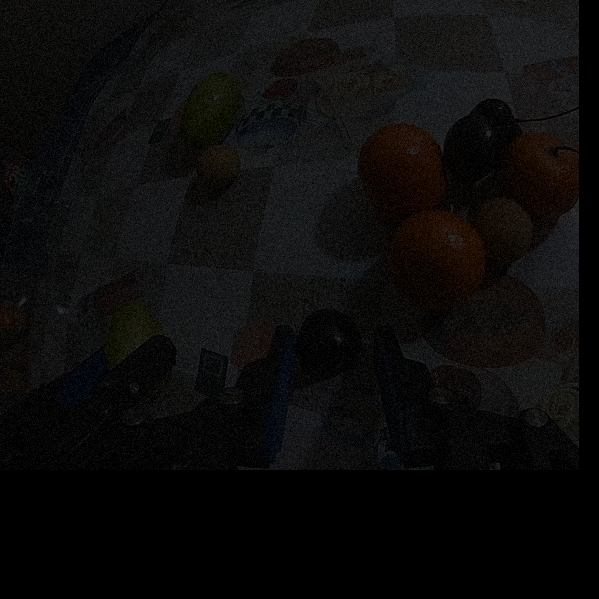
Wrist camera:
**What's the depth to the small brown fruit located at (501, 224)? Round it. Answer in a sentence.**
The depth at the small brown fruit located at (501, 224) is 10 cm.

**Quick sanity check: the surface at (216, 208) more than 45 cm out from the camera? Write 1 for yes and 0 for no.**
0

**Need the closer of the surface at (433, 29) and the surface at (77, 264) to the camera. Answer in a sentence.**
In this photo, of the surface at (433, 29) and the surface at (77, 264), the one closer to the camera is the surface at (433, 29).

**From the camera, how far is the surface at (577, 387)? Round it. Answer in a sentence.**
From the lens, the surface at (577, 387) is about 8 cm away.

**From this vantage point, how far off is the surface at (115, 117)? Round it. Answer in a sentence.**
The distance from the camera to the surface at (115, 117) is 31 cm.

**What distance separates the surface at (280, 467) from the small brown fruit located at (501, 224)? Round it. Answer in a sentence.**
Taking depth into account, the surface at (280, 467) and the small brown fruit located at (501, 224) are 14 cm apart.

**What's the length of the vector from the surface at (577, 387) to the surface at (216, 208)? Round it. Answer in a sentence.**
As the crow flies, the surface at (577, 387) to the surface at (216, 208) is 21 cm.

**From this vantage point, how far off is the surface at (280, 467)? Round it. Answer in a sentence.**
Along the camera's viewing axis, the surface at (280, 467) is 12 cm out.

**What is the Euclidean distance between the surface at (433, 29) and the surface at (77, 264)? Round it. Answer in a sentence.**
The direct distance between the surface at (433, 29) and the surface at (77, 264) works out to 34 cm.

